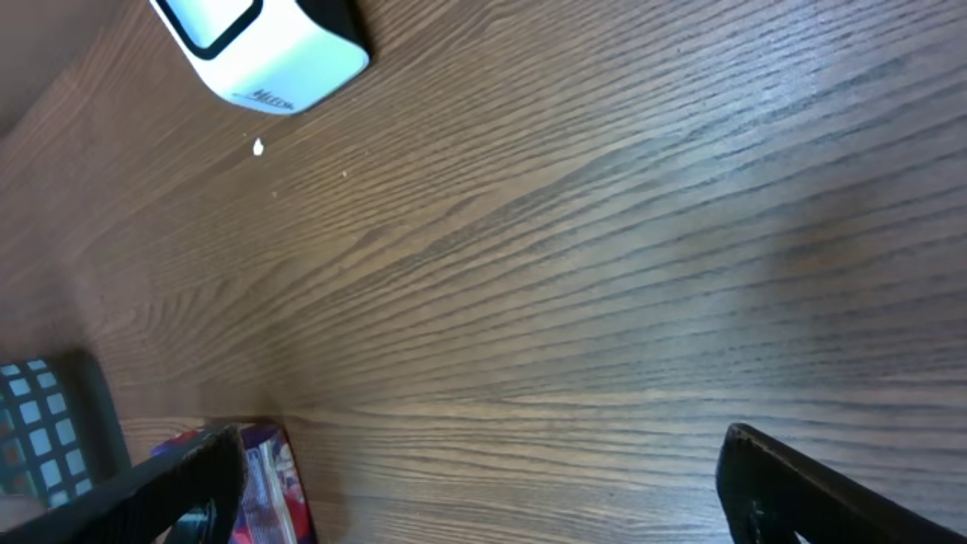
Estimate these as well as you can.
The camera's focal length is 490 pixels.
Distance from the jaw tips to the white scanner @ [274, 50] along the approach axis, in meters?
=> 0.212 m
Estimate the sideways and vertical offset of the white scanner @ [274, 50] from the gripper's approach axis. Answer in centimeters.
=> 11.1 cm to the left, 7.0 cm up
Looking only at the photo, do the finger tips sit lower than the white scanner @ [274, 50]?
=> yes
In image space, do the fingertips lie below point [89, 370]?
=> yes
